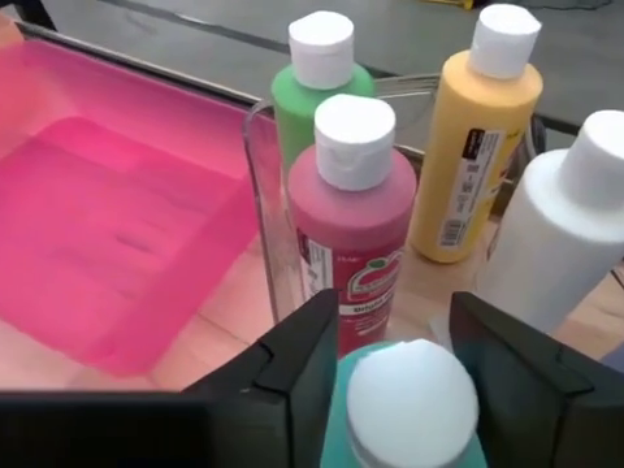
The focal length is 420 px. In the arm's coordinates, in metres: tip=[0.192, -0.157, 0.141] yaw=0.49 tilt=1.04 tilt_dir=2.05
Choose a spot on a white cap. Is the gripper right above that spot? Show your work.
White cap: pixel (408, 398)
Where the gripper would land: (369, 450)
Gap right in the picture ≈ 0.000 m
Gap up in the picture ≈ -0.028 m, after correcting for the viewing angle (in raw pixels, the point is above the landing spot)
Picture right, in the arm's axes = (cos(yaw), sin(yaw)) = (cos(0.49), sin(0.49)) = (0.882, 0.471)
Picture up, in the arm's axes = (-sin(yaw), cos(yaw)) = (-0.471, 0.882)
Move = gap right · picture right + gap up · picture up = 0.000 · (0.882, 0.471) + (-0.028) · (-0.471, 0.882) = (0.013, -0.025) m
New position = tip + move = (0.192, -0.157) + (0.013, -0.025) = (0.205, -0.182) m
Distance to move = √(0.013² + (-0.025)²) = 0.028 m
Lined up (within 0.02 m)? 0.028 ≥ 0.02, so no
